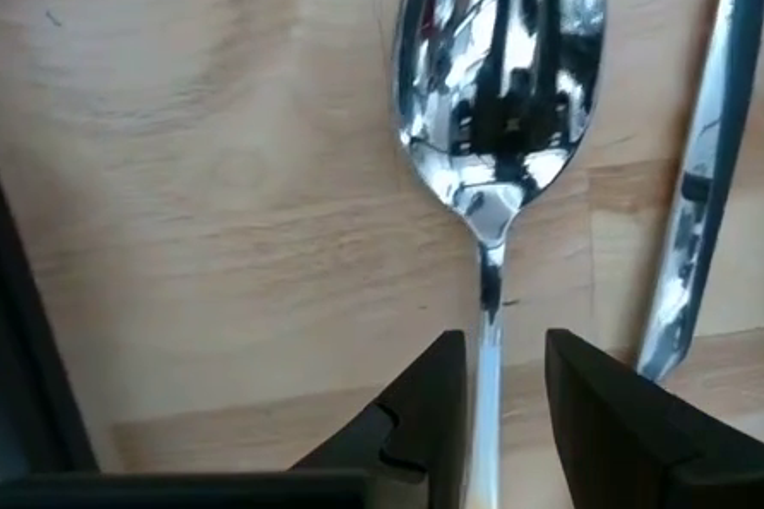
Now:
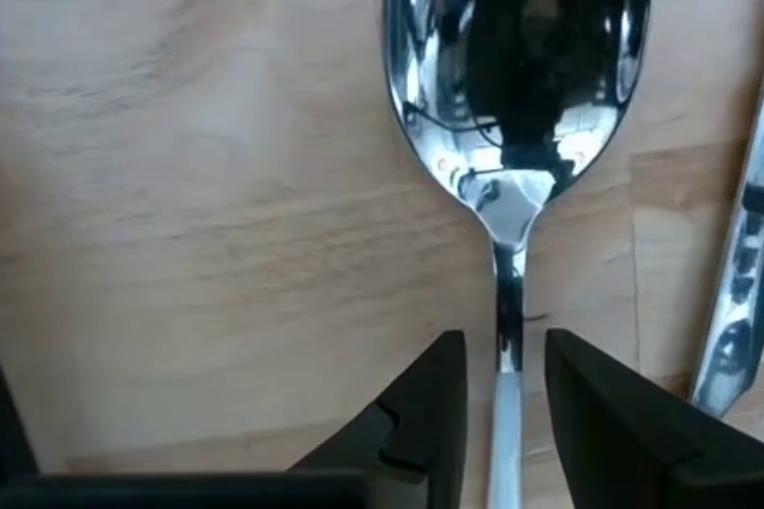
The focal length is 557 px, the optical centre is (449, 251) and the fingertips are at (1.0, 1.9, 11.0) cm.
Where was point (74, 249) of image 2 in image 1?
[124, 246]
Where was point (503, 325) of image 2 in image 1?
[485, 308]
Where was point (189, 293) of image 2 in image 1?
[221, 283]
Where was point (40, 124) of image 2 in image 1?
[99, 141]
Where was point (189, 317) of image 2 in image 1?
[220, 304]
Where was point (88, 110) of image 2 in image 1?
[140, 130]
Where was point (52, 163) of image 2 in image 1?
[108, 174]
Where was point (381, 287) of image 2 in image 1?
[382, 277]
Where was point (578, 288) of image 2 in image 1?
[545, 278]
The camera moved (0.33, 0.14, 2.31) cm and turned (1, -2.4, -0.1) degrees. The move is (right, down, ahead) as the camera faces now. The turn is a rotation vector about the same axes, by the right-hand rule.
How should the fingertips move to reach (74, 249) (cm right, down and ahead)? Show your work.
Same point in image 1: (124, 246)
Lens distortion: small
With the camera's turn undone = (124, 246) rotated by (-1, 2.4, 0.1) degrees = (155, 255)
Parallax in x = 155 - 74 = 81 px
Pixels from centre = 155 - 449 = -294 px
Depth = (focal length · move right - pixels from centre · move ahead) / parallax = (557 · 0.33 - (-294) · 2.31) / 81 = (183.81 - (-679.14)) / 81 = 862.95 / 81 = 10.7 cm
Right of the camera = (x - centre x) · depth / focal length = (74 - 449) · 10.7 / 557 = -7.2 cm
Down from the camera = (y - centre y) · depth / focal length = (249 - 251) · 10.7 / 557 = 0.0 cm
From the fingertips = (right, down, depth) - fingertips = (-7.2, 0.0, 10.7) - (1.0, 1.9, 11.0) = (-8.2, -1.9, -0.3) cm
Is that point where the fingertips would close? no
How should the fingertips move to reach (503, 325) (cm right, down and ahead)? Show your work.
Same point in image 1: (485, 308)
Lens distortion: small
With the camera's turn undone = (485, 308) rotated by (-1, 2.4, 0.1) degrees = (508, 318)
Parallax in y = 318 - 325 = -7 px, too small to triangulate
Depth by eye ≈ 11.0 cm
Right of the camera = (x - centre x) · depth / focal length = (503 - 449) · 11.0 / 557 = 1.1 cm
Down from the camera = (y - centre y) · depth / focal length = (325 - 251) · 11.0 / 557 = 1.5 cm
From the fingertips = (right, down, depth) - fingertips = (1.1, 1.5, 11.0) - (1.0, 1.9, 11.0) = (0.1, -0.4, 0.0) cm
Is that point where the fingertips would close? yes
